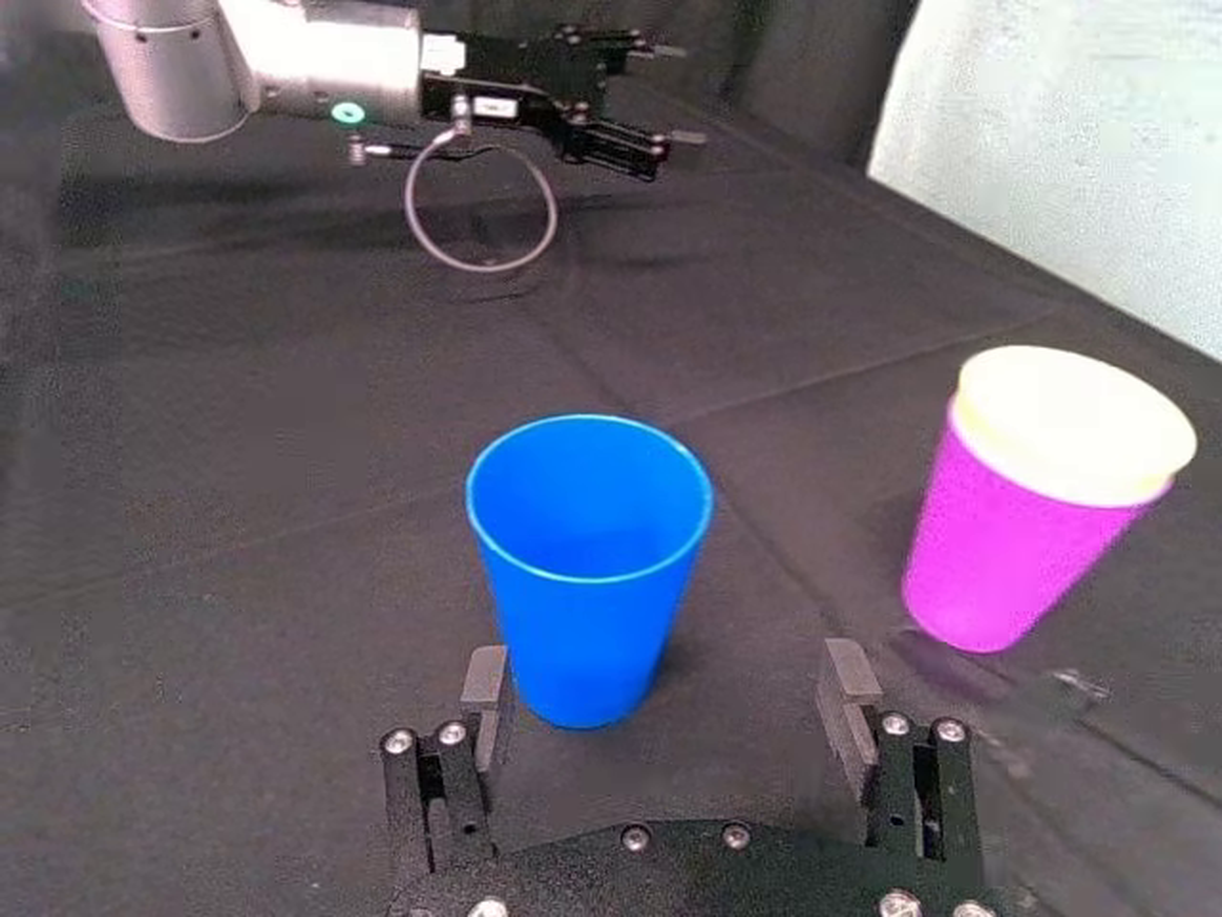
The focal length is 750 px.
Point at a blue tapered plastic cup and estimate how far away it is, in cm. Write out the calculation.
Location: (587, 505)
Endpoints: (566, 417), (645, 694)
Size in the image = √((645 - 566)² + (694 - 417)²) = 288 px
True size ≈ 8.8 cm
Depth = focal length · true size / size in the image = 750 · 8.8 / 288 = 22.9 cm
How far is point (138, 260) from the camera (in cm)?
44.1
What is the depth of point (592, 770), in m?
0.222
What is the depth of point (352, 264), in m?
0.453
